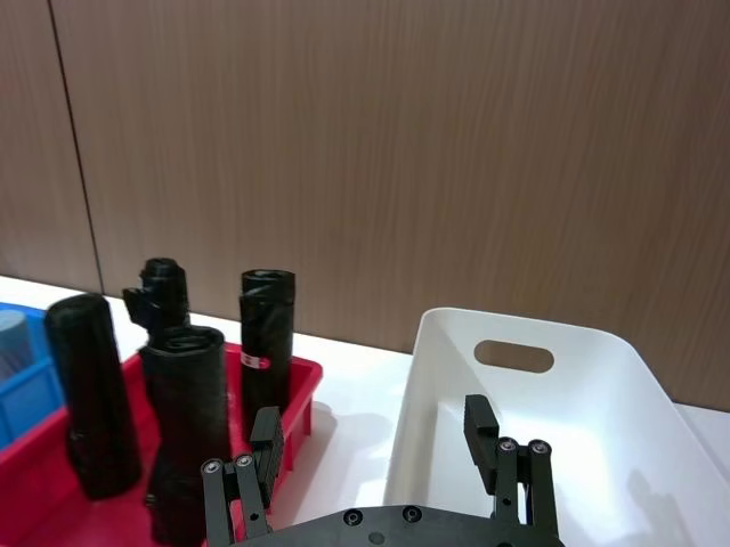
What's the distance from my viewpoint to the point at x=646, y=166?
Approx. 0.441 meters.
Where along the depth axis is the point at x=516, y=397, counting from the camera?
Approx. 0.462 meters.
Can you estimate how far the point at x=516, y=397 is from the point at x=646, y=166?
Approx. 0.264 meters.
